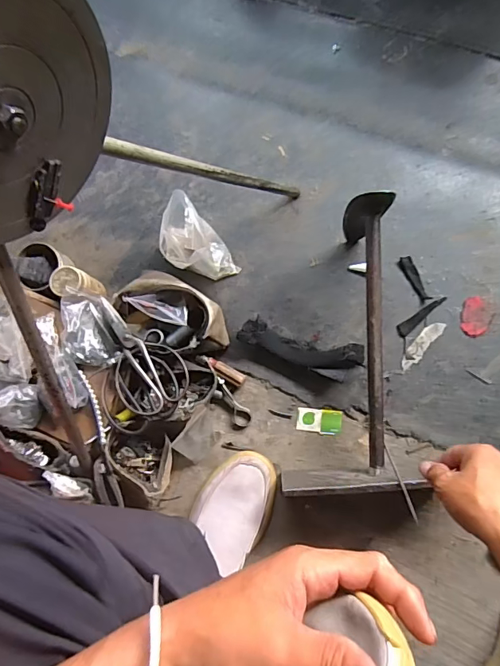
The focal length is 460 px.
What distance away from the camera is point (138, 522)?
0.50 meters

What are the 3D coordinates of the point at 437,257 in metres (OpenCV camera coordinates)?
(0.273, -0.110, 0.676)

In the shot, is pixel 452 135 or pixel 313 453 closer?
pixel 313 453

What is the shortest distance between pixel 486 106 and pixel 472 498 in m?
0.60

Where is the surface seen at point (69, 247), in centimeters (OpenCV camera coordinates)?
(-28.3, -13.3, 71.3)

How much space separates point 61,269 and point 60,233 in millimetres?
123

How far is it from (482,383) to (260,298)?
0.33 m

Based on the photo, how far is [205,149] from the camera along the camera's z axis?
73.2 centimetres

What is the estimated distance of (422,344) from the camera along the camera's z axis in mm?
651

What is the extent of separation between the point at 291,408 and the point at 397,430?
15.1cm

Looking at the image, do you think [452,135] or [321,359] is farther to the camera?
[452,135]

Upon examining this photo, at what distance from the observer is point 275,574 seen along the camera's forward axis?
259mm

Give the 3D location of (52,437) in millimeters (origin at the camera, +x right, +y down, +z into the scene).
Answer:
(-260, 137, 592)

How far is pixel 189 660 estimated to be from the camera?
236 mm

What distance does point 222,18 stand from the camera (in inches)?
30.20

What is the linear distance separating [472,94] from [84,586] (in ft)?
2.64

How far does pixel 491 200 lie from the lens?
2.232 ft

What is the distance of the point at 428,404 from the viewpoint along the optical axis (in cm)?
64.0

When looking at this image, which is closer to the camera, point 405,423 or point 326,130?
point 405,423

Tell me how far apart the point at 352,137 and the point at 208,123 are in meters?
0.23

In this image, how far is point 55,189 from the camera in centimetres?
33.2
